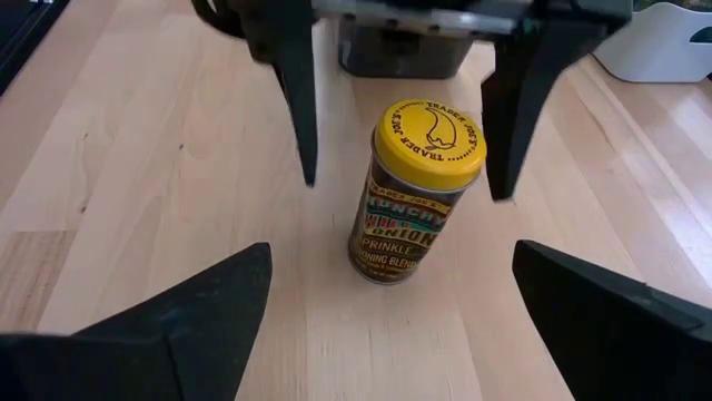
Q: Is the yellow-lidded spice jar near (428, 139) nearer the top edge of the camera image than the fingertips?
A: yes
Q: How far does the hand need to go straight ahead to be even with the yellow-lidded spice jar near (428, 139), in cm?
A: roughly 5.2 centimeters
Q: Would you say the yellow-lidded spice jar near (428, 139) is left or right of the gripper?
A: right
